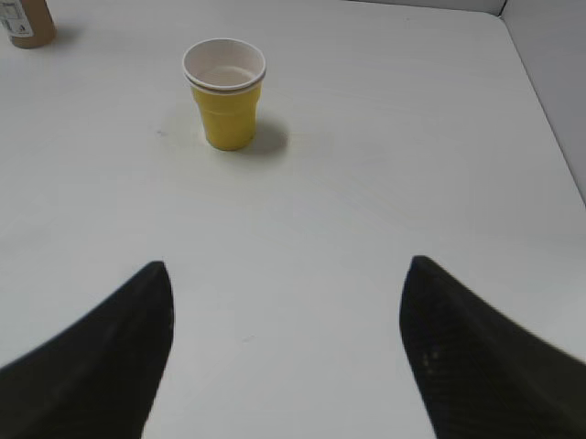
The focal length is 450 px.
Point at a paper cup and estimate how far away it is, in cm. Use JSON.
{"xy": [224, 69], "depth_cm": 41.6}
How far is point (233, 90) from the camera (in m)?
0.36
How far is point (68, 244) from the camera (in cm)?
35.4
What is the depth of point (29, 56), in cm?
49.6
